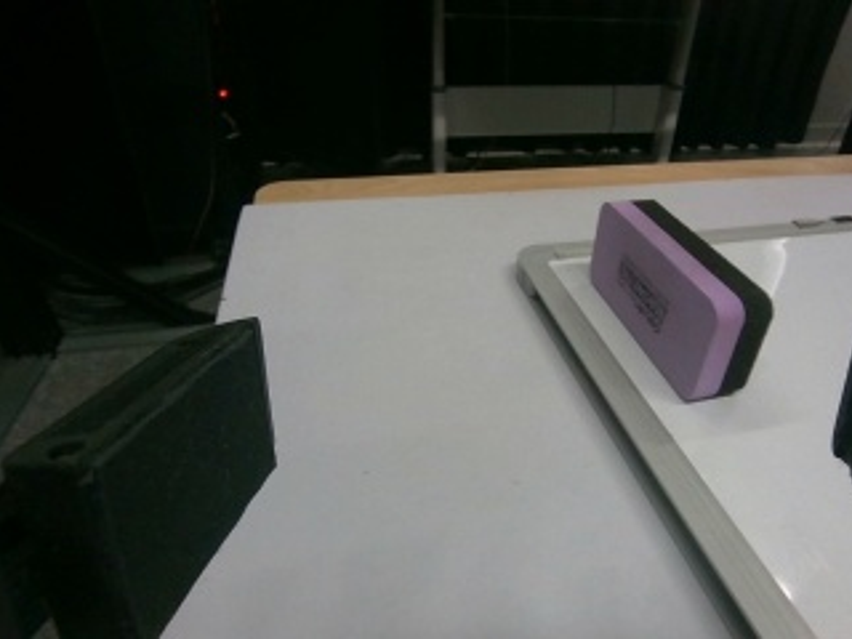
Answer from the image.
Which side edge of the image, left or right, would the eraser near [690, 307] reach if pushed sideways along the longest route out? left
If the eraser were pushed directly toward the centre of the photo, which way would it move in the image, right or left? left
